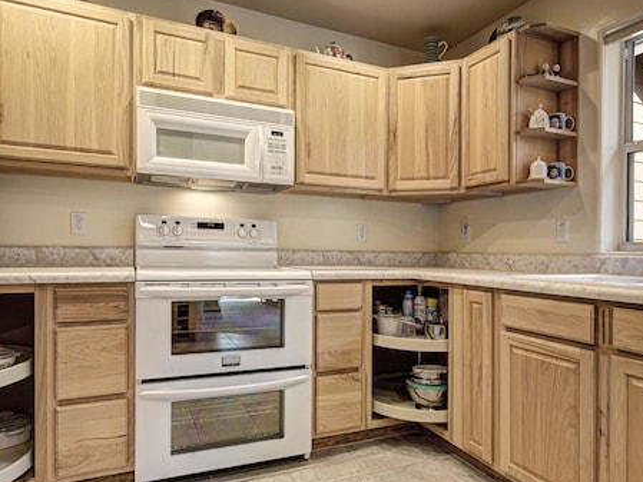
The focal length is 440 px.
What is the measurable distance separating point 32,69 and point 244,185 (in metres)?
1.08

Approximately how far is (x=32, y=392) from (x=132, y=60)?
1.66 metres

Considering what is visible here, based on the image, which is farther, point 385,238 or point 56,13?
point 385,238

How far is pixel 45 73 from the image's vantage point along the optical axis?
6.74 feet

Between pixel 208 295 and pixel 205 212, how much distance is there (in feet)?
2.49

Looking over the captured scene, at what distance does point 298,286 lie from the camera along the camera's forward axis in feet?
7.08

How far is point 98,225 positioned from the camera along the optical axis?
2.41 metres

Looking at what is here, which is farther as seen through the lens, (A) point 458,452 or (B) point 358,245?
(B) point 358,245

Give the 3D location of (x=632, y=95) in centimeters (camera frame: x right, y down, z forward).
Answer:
(154, -72, 217)

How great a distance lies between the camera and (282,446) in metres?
2.11

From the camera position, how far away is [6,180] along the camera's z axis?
226 cm

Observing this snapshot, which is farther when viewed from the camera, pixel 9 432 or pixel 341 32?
pixel 341 32

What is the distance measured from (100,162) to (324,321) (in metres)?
1.32

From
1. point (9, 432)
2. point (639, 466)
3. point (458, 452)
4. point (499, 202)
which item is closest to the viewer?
point (639, 466)

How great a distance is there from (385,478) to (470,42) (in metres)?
2.73

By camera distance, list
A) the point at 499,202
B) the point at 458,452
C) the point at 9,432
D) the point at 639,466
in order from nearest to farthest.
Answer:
1. the point at 639,466
2. the point at 9,432
3. the point at 458,452
4. the point at 499,202

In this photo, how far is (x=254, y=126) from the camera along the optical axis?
7.75 feet

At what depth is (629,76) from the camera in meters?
2.17

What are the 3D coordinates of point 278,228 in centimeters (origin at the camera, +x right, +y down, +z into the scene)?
(-27, -8, 278)

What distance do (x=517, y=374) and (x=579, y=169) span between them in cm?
115

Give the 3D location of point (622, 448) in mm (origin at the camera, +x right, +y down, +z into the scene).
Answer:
(950, 655, 1376)

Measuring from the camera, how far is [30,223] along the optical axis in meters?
2.29

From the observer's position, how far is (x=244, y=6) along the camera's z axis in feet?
8.93
